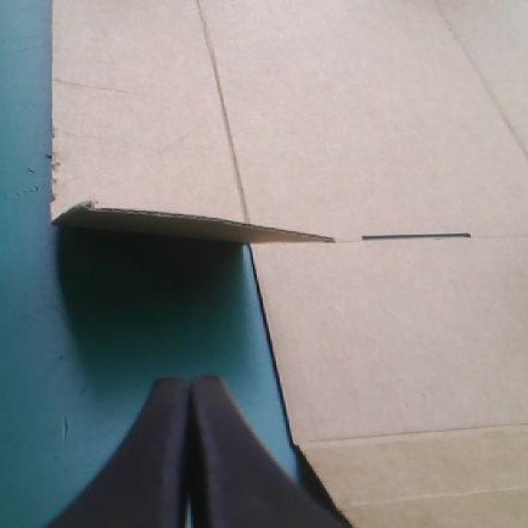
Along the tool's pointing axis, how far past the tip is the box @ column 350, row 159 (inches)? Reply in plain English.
Moving straight along its axis, the tool tip reaches the level of the box @ column 350, row 159 after 8.9 inches.

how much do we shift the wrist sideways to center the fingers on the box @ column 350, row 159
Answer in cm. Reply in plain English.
Measured sideways from the fingers, the position of the box @ column 350, row 159 is 9.0 centimeters right.

